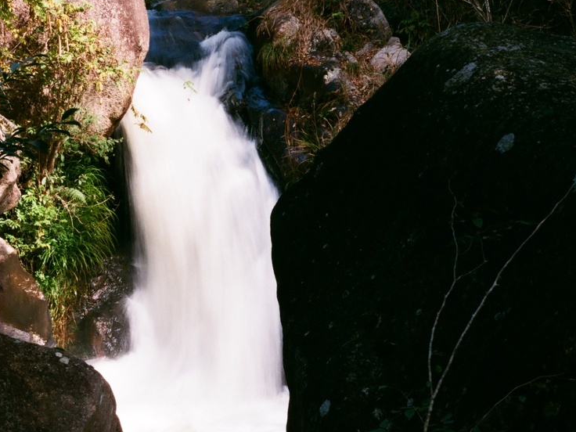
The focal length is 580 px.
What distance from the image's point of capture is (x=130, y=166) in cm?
683

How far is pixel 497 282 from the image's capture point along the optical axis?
1487mm

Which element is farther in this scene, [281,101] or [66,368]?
[281,101]

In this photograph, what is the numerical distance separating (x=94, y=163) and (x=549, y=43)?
5533mm

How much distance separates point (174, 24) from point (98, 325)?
16.6ft

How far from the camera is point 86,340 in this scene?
19.4ft

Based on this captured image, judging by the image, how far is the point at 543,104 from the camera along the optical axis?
175 centimetres

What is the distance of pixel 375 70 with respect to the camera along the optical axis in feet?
25.9

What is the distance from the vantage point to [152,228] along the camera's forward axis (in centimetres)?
679

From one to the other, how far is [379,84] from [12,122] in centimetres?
442

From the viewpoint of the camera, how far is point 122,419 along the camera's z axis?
5.08 metres

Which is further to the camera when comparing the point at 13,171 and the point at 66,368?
the point at 13,171

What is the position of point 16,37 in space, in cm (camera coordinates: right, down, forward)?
(-251, -165, 531)

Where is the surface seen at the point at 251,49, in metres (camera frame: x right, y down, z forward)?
(-0.56, -2.54, 8.82)

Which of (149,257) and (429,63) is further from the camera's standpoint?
(149,257)

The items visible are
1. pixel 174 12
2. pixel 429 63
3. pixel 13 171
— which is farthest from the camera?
pixel 174 12

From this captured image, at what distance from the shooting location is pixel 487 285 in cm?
151

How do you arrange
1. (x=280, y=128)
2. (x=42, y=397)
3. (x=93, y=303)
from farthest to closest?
(x=280, y=128)
(x=93, y=303)
(x=42, y=397)

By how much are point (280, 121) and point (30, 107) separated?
3211 millimetres

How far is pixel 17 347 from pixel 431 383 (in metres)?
2.16

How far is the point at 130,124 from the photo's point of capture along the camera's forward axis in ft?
22.6

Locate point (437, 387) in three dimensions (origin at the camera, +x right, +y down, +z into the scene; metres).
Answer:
(0.36, 0.41, 1.41)

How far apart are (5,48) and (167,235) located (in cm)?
264
